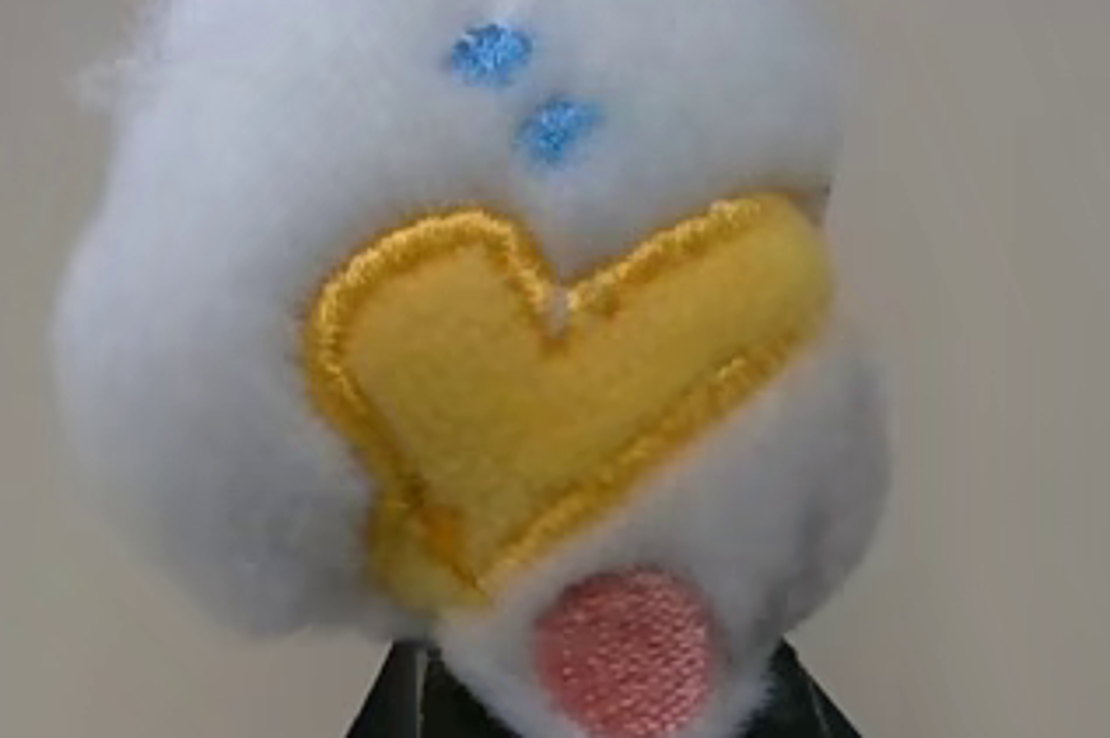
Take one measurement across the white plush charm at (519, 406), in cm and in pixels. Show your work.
Actual size ≈ 4.4 cm
Opposite edges: (269, 629), (839, 122)
Apparent size = √((839 − 269)² + (629 − 122)²) = 763 px
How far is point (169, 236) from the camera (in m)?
0.07
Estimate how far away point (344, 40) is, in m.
0.07
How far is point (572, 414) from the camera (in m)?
0.07
